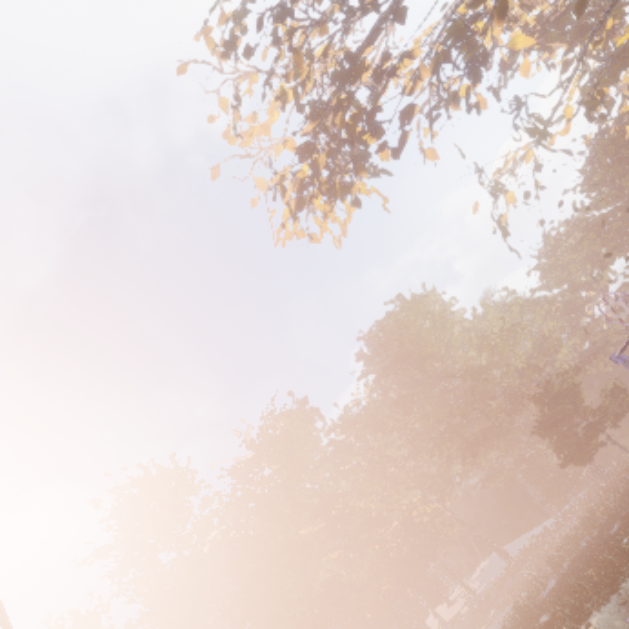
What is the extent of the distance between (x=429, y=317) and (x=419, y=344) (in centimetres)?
399

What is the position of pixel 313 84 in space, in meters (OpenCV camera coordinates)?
(-0.27, -10.37, 27.95)

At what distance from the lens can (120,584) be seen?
236 ft

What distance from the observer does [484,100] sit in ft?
98.6

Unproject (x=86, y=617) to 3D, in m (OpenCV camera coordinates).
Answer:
(-23.85, 31.61, 55.58)

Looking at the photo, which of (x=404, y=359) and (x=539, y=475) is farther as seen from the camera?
(x=539, y=475)

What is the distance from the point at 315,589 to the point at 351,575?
4.55 meters

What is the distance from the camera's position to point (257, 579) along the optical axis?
192 feet

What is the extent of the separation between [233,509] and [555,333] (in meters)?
41.1

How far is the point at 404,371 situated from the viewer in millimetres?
61963

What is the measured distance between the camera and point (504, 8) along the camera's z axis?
21.5 metres

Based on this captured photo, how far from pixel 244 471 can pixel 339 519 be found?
1304 cm

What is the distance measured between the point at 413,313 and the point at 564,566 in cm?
2748

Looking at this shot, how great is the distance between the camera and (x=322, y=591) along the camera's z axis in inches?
2716

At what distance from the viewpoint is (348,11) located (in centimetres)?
2303

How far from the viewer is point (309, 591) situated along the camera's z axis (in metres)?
55.3

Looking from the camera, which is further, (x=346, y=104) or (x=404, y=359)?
(x=404, y=359)

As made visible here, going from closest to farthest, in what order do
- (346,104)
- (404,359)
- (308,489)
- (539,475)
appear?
1. (346,104)
2. (404,359)
3. (539,475)
4. (308,489)

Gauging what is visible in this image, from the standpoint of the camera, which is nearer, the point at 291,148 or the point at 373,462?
the point at 291,148

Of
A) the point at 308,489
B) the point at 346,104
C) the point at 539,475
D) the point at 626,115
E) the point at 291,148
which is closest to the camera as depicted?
the point at 346,104

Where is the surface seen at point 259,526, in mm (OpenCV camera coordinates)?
(-7025, 26050, 68491)

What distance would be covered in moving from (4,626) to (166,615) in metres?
40.6

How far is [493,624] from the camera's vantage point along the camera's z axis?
6193 cm
